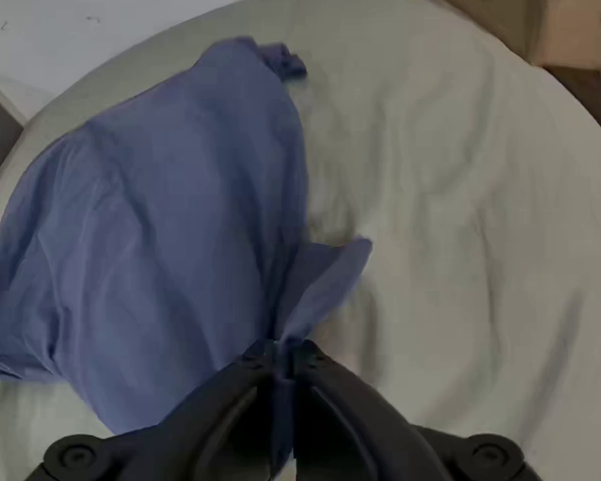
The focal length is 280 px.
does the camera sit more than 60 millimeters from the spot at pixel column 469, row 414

yep

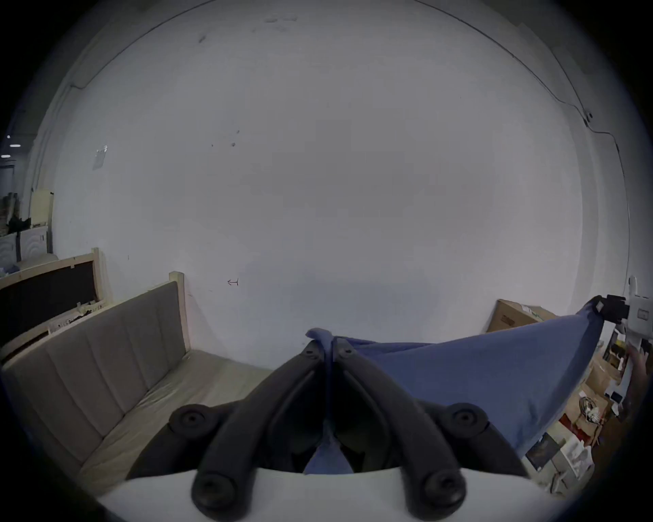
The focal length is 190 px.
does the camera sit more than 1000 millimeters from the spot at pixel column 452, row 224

nope

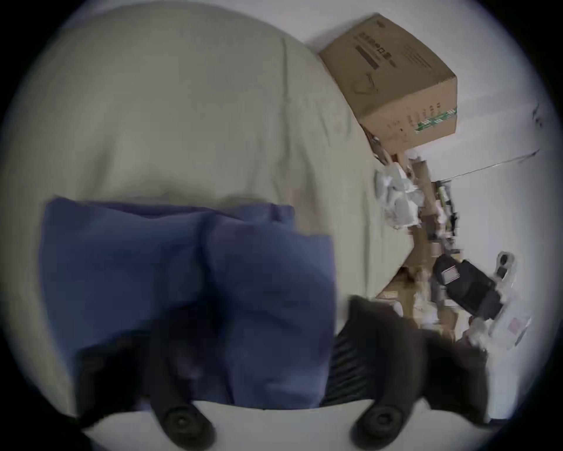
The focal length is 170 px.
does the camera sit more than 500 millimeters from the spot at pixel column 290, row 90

nope

